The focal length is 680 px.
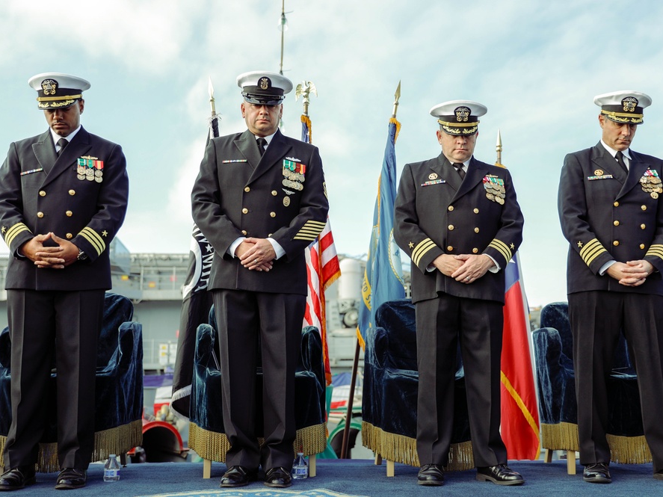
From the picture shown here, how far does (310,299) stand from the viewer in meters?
5.56

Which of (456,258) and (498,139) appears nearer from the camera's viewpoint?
(456,258)

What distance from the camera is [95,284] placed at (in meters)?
3.26

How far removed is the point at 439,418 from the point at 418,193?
1.16 metres

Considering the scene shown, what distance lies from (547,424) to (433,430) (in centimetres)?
93

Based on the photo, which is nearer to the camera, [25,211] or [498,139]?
[25,211]

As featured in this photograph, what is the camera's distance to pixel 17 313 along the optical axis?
320 centimetres

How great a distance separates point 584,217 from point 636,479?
132 cm

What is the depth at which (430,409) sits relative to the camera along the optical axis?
10.8ft

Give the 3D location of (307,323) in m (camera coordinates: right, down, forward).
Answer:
(-0.20, 0.63, 5.62)

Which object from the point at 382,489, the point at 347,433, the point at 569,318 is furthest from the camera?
the point at 347,433

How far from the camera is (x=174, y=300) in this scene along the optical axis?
26114mm

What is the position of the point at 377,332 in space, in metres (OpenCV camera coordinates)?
(0.26, 0.48, 3.84)

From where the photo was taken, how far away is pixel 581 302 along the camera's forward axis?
3389mm

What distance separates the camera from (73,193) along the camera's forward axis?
3.28 m

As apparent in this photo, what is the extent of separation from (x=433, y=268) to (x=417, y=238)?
18 centimetres

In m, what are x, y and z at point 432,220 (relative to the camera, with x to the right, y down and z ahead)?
(0.52, -0.14, 3.48)

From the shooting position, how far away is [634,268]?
10.6ft

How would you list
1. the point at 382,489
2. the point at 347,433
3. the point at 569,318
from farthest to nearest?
the point at 347,433
the point at 569,318
the point at 382,489

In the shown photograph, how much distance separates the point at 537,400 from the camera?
5082 millimetres

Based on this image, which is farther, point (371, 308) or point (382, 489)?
point (371, 308)

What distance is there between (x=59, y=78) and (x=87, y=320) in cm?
118

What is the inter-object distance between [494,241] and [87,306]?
201 centimetres
